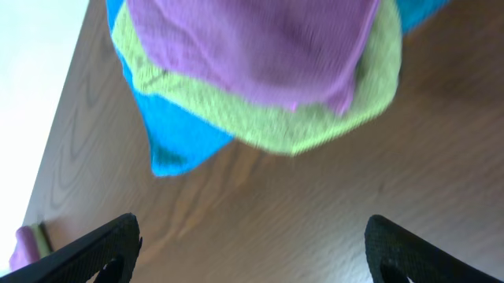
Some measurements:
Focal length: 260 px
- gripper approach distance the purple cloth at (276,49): 89 mm.
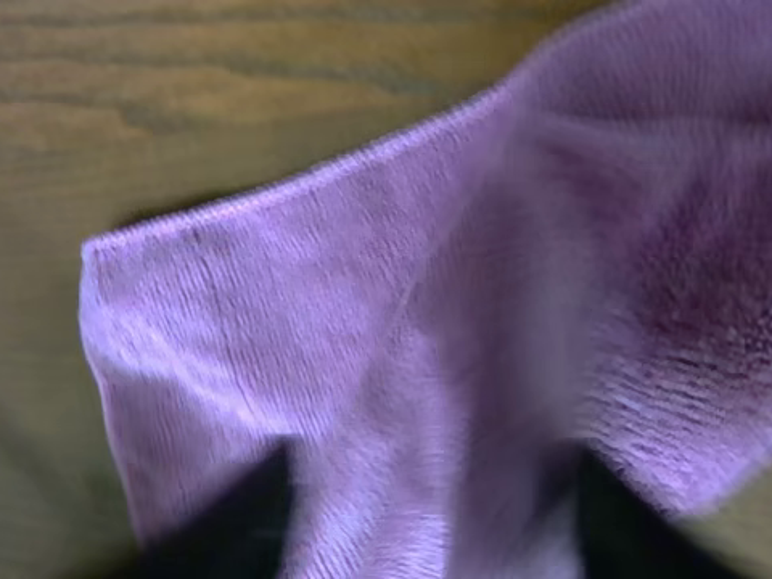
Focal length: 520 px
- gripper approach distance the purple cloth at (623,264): 59 mm.
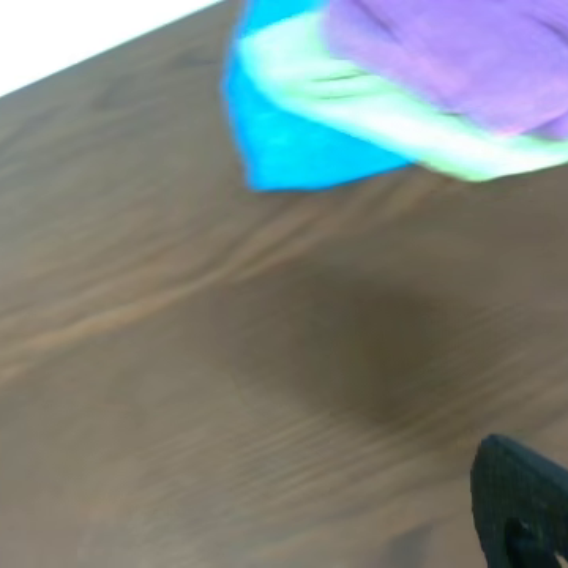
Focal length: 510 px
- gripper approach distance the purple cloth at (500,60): 310 mm.
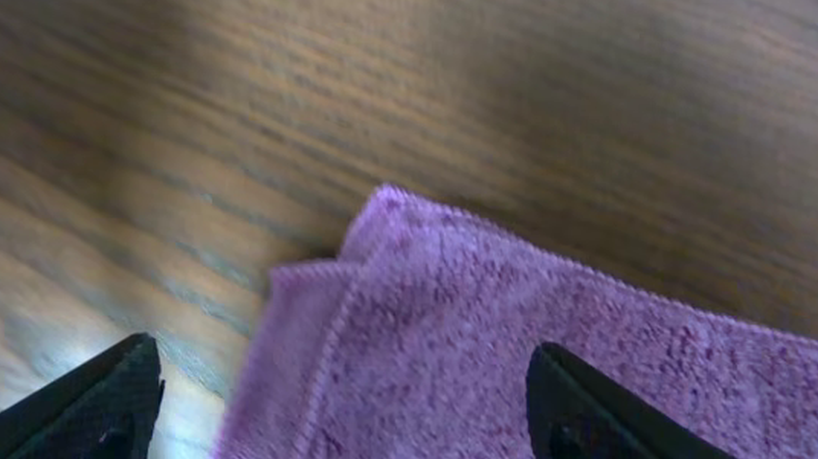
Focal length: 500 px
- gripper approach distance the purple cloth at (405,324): 13 mm.
